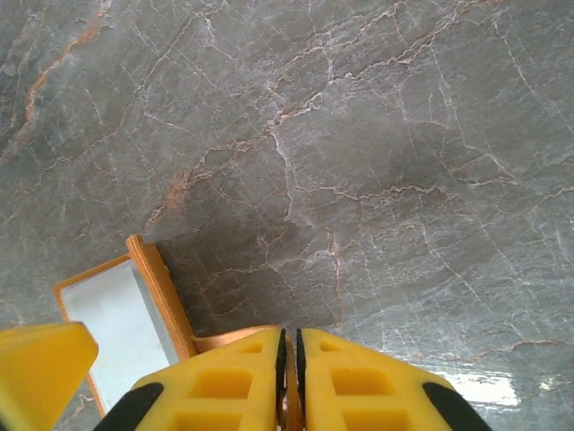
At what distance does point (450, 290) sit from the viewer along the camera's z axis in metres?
0.138

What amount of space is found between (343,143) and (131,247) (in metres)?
0.114

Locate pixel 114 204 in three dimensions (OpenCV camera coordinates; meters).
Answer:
(-0.097, -0.005, 0.193)

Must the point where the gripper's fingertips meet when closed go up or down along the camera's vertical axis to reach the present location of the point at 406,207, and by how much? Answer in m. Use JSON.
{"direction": "up", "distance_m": 0.037}

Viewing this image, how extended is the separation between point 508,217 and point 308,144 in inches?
3.24

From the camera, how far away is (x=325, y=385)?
6.3 cm

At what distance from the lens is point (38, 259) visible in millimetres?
219

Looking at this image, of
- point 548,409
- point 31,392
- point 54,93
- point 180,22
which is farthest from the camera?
point 54,93

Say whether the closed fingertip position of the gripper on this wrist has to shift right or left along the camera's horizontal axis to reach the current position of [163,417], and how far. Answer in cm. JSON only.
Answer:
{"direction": "left", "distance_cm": 2.0}

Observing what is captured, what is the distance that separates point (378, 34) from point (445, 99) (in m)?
0.036

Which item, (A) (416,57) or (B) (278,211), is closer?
(A) (416,57)

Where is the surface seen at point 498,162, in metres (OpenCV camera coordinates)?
(0.076, -0.018, 0.128)

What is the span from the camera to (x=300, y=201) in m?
0.155

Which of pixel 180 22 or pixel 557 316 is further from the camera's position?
pixel 180 22

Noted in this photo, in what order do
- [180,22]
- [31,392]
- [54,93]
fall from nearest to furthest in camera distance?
[31,392] < [180,22] < [54,93]

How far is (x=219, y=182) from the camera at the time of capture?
0.168 metres

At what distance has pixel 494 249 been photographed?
13.1 centimetres

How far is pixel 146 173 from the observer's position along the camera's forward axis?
183 millimetres

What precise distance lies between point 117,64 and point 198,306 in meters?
0.133

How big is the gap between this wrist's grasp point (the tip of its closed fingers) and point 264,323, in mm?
79

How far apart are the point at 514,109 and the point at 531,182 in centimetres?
2.7

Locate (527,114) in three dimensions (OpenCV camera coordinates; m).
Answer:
(0.084, -0.035, 0.123)

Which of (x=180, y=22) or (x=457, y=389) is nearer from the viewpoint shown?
(x=457, y=389)

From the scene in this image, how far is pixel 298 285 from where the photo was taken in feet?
0.526

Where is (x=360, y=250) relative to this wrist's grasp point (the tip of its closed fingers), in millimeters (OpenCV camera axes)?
(29, -19, 55)

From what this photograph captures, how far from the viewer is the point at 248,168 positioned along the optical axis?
0.532 feet

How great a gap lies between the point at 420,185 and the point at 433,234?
0.066ft
